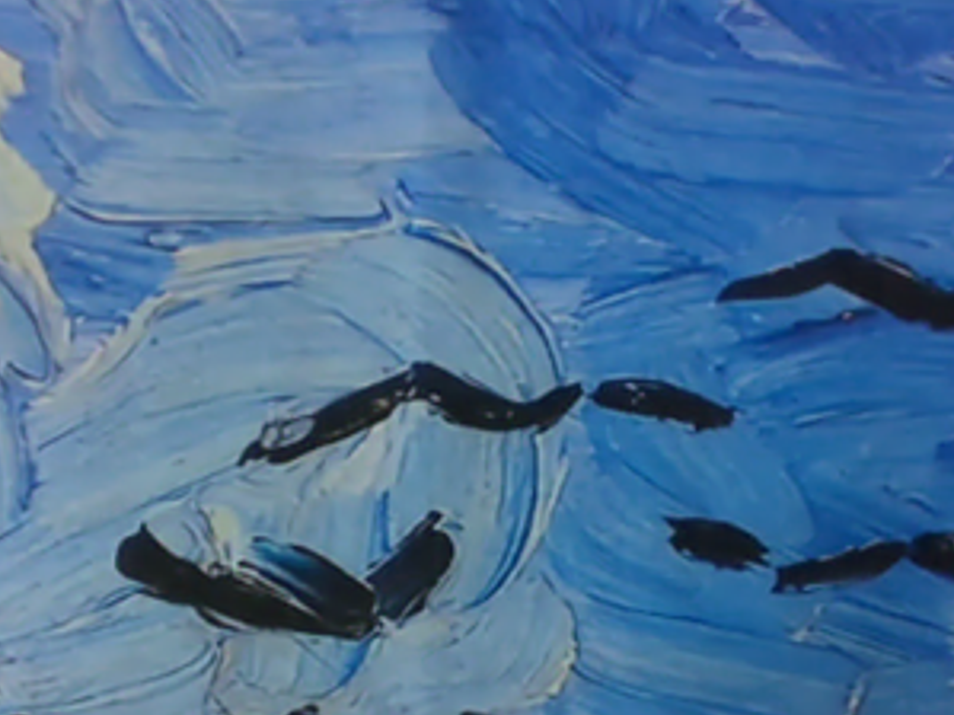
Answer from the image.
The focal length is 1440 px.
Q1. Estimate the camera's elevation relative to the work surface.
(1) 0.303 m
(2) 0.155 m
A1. 1

